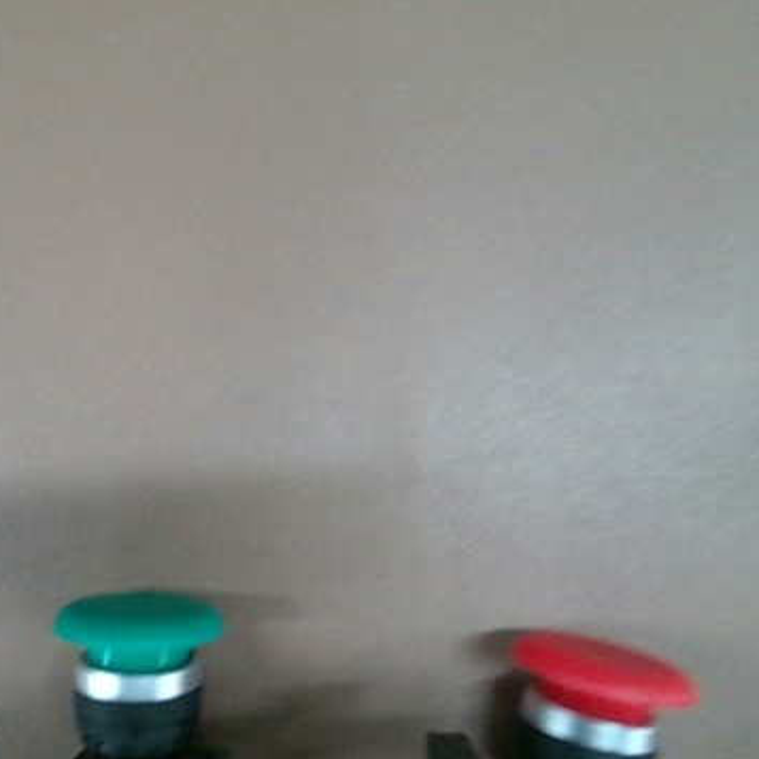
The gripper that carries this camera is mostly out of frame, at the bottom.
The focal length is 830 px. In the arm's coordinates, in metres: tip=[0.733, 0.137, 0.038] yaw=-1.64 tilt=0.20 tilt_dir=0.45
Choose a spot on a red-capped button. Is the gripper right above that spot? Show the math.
Red-capped button: at (600, 679)
Spot straight below the gripper: (233, 709)
Offset right in the image ~ 0.079 m
Offset up in the image ~ 0.014 m
Image right, in the arm's axes = (cos(yaw), sin(yaw)) = (cos(-1.64), sin(-1.64)) = (-0.069, -0.998)
Image up, in the arm's axes = (-sin(yaw), cos(yaw)) = (0.998, -0.069)
Move = offset right * image right + offset up * image up = 0.079 * (-0.069, -0.998) + 0.014 * (0.998, -0.069) = (0.009, -0.080) m
Target = tip + move = (0.733, 0.137) + (0.009, -0.080) = (0.742, 0.057) m
Length of the move = sqrt(0.009**2 + (-0.080)**2) = 0.081 m
Lined up (within 0.02 m)? 0.081 >= 0.02, so no
